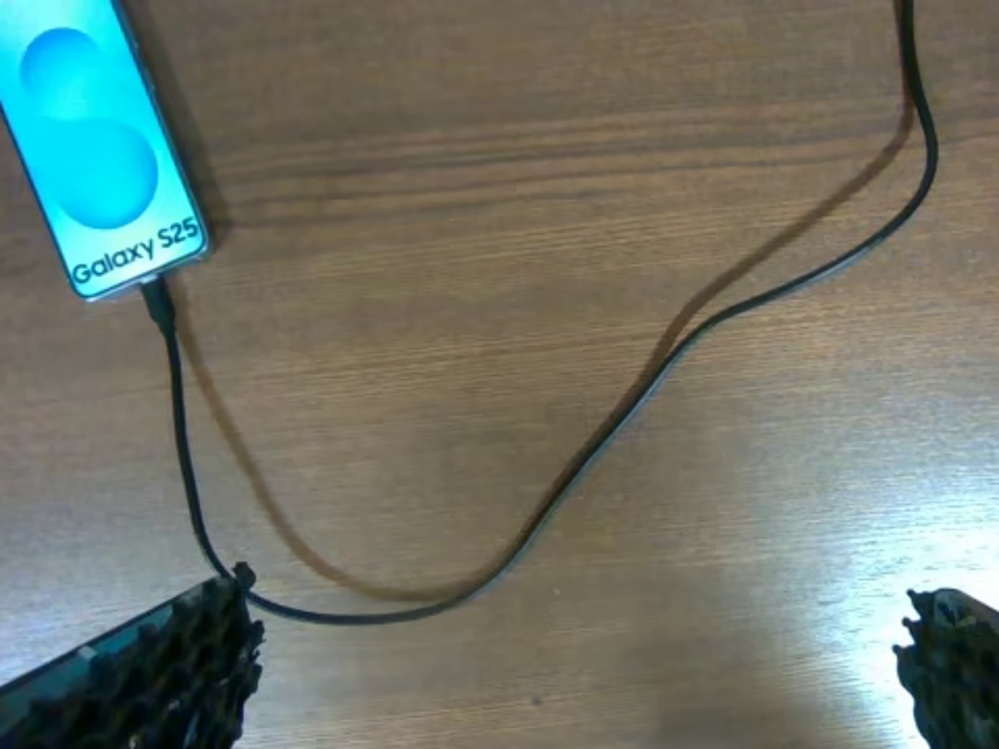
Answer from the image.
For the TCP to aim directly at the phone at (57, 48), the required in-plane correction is 24.3 cm to the left and 7.9 cm up.
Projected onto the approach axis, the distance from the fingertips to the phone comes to 27.1 cm.
